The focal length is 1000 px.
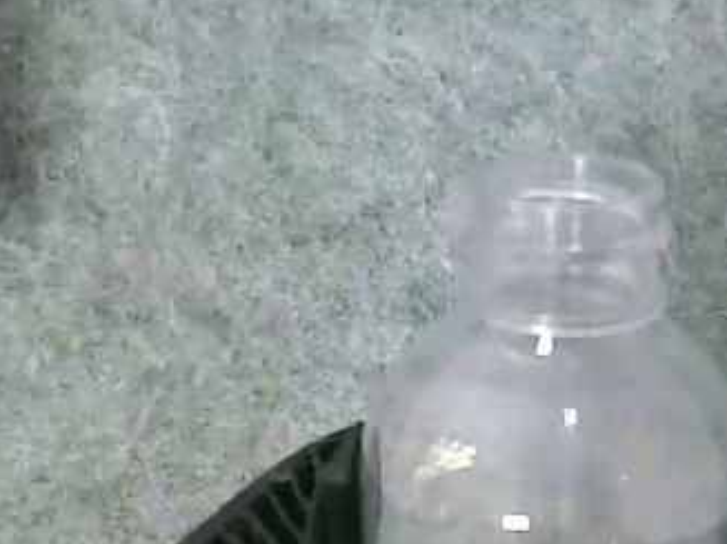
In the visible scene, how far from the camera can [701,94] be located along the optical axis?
0.205 metres

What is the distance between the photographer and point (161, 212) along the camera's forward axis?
0.220 metres

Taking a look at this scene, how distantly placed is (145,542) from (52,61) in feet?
0.347

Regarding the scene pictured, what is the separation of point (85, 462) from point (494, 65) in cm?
11.8

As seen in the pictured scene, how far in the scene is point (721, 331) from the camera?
0.195 m

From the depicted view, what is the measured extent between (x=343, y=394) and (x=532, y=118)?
70mm

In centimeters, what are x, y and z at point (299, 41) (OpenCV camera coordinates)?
(-1.4, -5.0, 22.2)

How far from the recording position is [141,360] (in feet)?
0.703

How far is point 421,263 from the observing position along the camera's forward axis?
208 mm

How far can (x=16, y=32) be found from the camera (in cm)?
23.4

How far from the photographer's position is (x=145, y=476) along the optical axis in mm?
210

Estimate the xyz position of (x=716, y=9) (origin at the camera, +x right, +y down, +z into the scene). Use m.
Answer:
(0.075, -0.056, 0.207)

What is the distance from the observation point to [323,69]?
0.220 metres

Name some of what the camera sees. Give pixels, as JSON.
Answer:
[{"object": "clear topless bottle", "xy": [554, 527]}]

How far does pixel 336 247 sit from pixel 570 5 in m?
0.072
